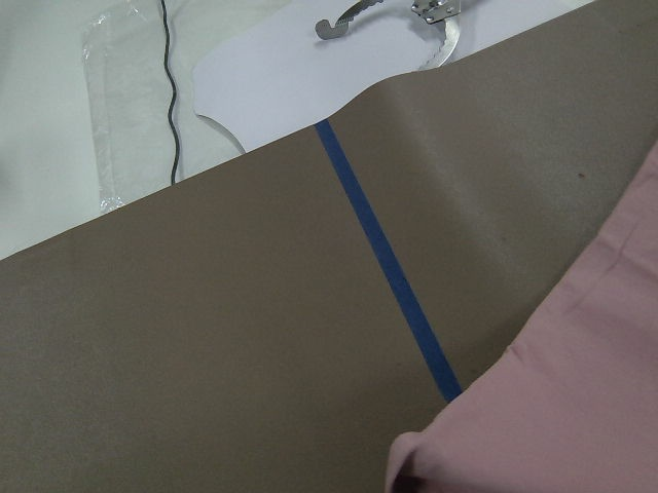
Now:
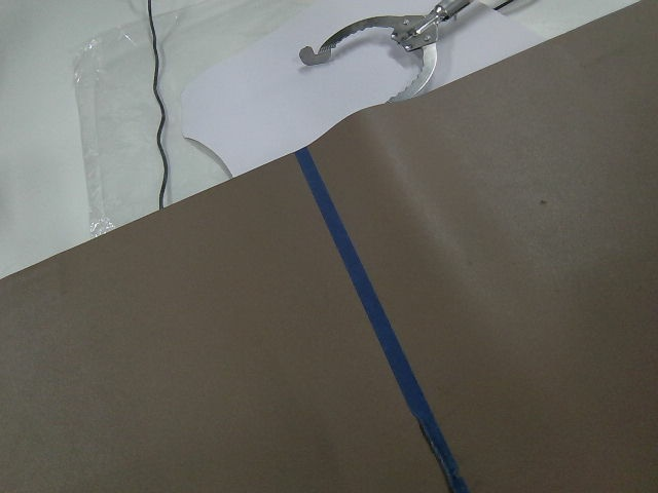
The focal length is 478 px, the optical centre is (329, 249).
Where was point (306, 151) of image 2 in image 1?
[327, 123]
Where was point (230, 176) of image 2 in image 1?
[243, 151]
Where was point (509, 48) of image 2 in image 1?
[536, 20]
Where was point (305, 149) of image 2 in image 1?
[326, 121]
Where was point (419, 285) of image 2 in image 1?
[449, 262]
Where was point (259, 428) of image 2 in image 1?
[280, 411]
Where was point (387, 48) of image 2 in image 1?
[407, 21]
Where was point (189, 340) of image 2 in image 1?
[206, 319]
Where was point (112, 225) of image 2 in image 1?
[122, 203]
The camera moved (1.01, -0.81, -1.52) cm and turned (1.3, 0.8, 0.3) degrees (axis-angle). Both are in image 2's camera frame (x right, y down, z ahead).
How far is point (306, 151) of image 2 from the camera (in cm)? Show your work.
Same point in image 1: (327, 123)
Lens distortion: small
Corrected for the turn = (327, 123) rotated by (-1.3, -0.8, -0.3) degrees = (320, 135)
Shift in y = 135 - 151 = -16 px
Pixels from centre = 135 - 249 = -114 px
Depth = (focal length × move down - pixels from centre × move ahead) / shift = (478 × (-0.81) - (-114) × (-1.52)) / (-16) = (-387.18 - 173.28) / (-16) = -560.46 / (-16) = 35.0 cm
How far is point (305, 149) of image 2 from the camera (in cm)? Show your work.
Same point in image 1: (326, 121)
Lens distortion: small
Corrected for the turn = (326, 121) rotated by (-1.3, -0.8, -0.3) degrees = (319, 133)
Shift in y = 133 - 149 = -16 px
Pixels from centre = 133 - 249 = -116 px
Depth = (focal length × move down - pixels from centre × move ahead) / shift = (478 × (-0.81) - (-116) × (-1.52)) / (-16) = (-387.18 - 176.32) / (-16) = -563.5 / (-16) = 35.2 cm
